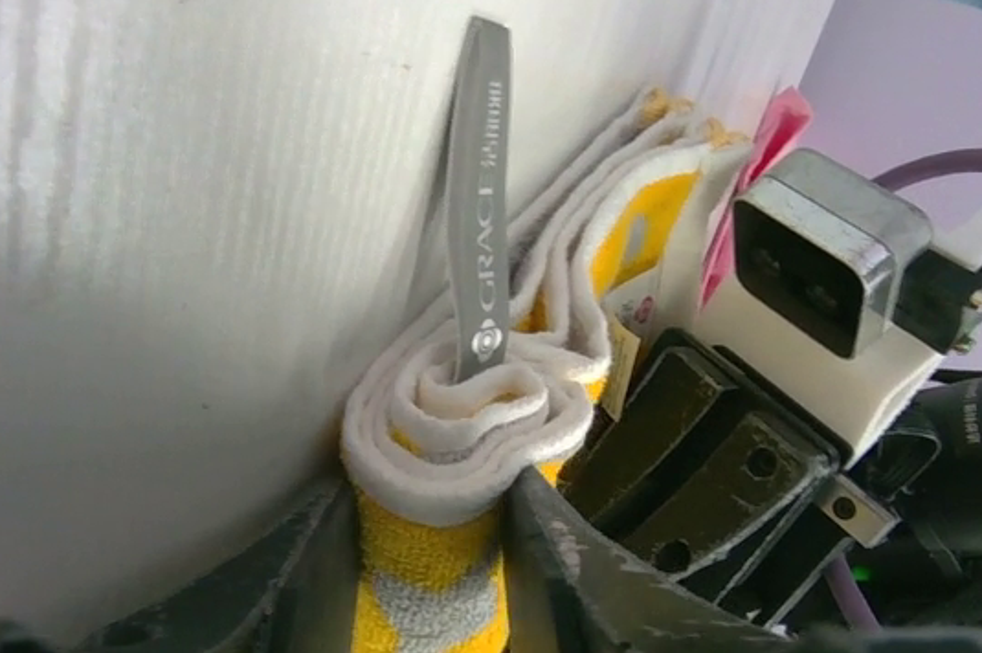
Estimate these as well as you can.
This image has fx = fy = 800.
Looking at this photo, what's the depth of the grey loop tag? 131 mm.
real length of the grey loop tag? 56 mm.
